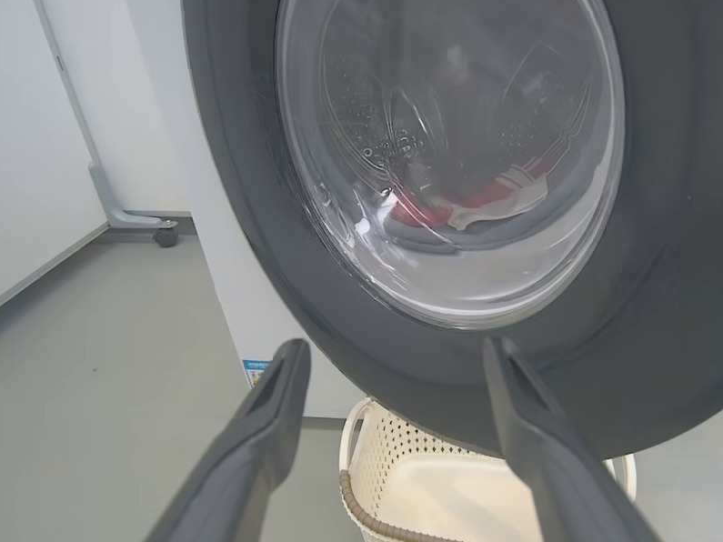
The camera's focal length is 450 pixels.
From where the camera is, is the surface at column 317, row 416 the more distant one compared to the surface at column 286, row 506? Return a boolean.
True
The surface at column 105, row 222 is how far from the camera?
48.5in.
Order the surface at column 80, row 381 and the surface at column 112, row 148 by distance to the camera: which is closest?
The surface at column 80, row 381.
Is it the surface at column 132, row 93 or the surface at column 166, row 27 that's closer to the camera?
The surface at column 166, row 27.
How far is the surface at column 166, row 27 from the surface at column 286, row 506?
21.4in.
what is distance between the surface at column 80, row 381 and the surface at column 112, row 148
25.2in.
